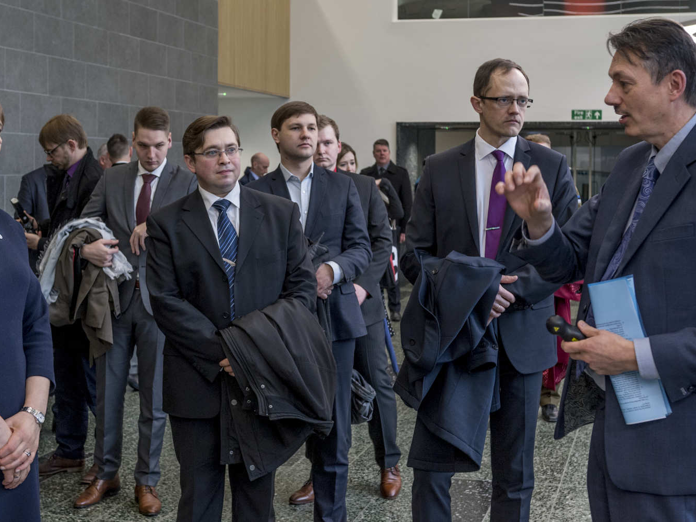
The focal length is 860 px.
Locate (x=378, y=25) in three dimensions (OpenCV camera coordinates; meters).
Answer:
(0.48, -3.77, 13.79)

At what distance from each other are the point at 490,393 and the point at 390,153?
34.8ft

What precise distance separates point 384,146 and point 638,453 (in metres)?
9.86

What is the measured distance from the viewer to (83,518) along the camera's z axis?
381 centimetres

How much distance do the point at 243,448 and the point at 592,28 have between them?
39.1 ft

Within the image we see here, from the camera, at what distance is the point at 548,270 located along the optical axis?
7.37 ft

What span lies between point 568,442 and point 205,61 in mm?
6914

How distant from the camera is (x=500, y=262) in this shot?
301cm

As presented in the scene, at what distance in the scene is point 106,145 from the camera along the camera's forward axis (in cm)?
715

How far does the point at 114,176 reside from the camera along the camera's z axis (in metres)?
4.22

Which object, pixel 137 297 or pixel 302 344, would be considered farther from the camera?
pixel 137 297

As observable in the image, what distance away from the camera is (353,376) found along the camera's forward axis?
144 inches

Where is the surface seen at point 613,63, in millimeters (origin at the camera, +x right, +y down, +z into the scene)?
(618, -461, 2036)

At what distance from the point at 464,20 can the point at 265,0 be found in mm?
3132

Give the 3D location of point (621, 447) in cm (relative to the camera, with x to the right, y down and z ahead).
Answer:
(61, 41, 194)

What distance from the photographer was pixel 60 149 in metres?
5.06

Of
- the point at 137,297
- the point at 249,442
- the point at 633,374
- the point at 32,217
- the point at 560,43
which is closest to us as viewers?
the point at 633,374

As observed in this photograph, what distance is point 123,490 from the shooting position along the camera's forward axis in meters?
4.20

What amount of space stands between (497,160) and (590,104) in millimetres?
10748

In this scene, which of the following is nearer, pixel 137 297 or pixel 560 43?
pixel 137 297

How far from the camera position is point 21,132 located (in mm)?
7004

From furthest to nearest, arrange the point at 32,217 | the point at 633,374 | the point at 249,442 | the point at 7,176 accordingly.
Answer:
1. the point at 7,176
2. the point at 32,217
3. the point at 249,442
4. the point at 633,374

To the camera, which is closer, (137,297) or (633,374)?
(633,374)
